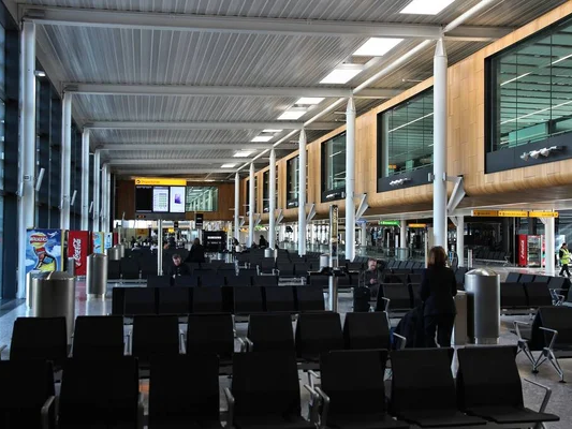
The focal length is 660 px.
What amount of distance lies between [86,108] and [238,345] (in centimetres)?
2402

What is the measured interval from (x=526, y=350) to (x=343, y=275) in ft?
27.8

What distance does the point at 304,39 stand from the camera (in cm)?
1926

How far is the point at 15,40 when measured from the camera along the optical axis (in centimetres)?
1664

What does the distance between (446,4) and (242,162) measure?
128 feet

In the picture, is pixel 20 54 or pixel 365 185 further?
pixel 365 185

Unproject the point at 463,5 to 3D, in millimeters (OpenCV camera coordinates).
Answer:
(4520, -5328, 16659)

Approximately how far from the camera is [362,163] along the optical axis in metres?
29.8

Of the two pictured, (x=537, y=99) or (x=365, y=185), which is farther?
(x=365, y=185)

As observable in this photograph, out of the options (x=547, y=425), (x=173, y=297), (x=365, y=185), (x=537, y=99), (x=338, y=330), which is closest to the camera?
(x=547, y=425)

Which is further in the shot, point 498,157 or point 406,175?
point 406,175

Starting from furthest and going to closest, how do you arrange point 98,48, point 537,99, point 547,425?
point 98,48, point 537,99, point 547,425

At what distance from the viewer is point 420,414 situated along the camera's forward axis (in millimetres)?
5045

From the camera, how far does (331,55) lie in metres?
21.2

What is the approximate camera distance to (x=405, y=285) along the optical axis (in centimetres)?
1227

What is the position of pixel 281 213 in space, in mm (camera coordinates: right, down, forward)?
(-320, -40, 49169)

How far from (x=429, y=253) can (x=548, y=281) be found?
6959 mm

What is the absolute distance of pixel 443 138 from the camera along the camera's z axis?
1880cm

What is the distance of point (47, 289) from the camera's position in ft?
30.9

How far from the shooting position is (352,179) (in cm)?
2744

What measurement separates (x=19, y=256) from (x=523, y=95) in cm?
1347

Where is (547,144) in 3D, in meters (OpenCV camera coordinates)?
(6.23, -1.67, 15.50)

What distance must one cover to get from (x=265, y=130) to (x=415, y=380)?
31804 millimetres
